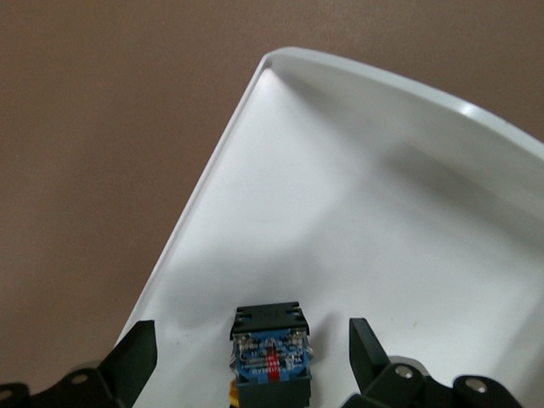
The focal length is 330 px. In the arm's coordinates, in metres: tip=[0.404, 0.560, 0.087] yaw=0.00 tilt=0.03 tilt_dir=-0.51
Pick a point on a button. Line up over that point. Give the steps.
Button: at (270, 356)
Going straight down, the gripper lands at: (252, 325)
Offset right in the picture ≈ 0.008 m
Offset up in the picture ≈ -0.004 m
Picture right, in the arm's axes = (cos(yaw), sin(yaw)) = (cos(0.00), sin(0.00)) = (1.000, 0.000)
Picture up, in the arm's axes = (-sin(yaw), cos(yaw)) = (0.000, 1.000)
Move = offset right × picture right + offset up × picture up = 0.008 × (1.000, 0.000) + (-0.004) × (0.000, 1.000) = (0.008, -0.004) m
New position = tip + move = (0.404, 0.560) + (0.008, -0.004) = (0.412, 0.556) m
Distance to move = √(0.008² + (-0.004)²) = 0.009 m
Lined up before moving (within 0.02 m)? 0.009 < 0.02, so yes
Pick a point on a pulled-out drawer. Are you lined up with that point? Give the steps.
Pulled-out drawer: at (358, 212)
Going straight down, the gripper lands at: (252, 325)
Offset right in the picture ≈ 0.055 m
Offset up in the picture ≈ 0.054 m
Picture right, in the arm's axes = (cos(yaw), sin(yaw)) = (cos(0.00), sin(0.00)) = (1.000, 0.000)
Picture up, in the arm's axes = (-sin(yaw), cos(yaw)) = (0.000, 1.000)
Move = offset right × picture right + offset up × picture up = 0.055 × (1.000, 0.000) + 0.054 × (0.000, 1.000) = (0.055, 0.054) m
New position = tip + move = (0.404, 0.560) + (0.055, 0.054) = (0.459, 0.614) m
Distance to move = √(0.055² + 0.054²) = 0.077 m
Lined up (within 0.02 m)? 0.077 ≥ 0.02, so no
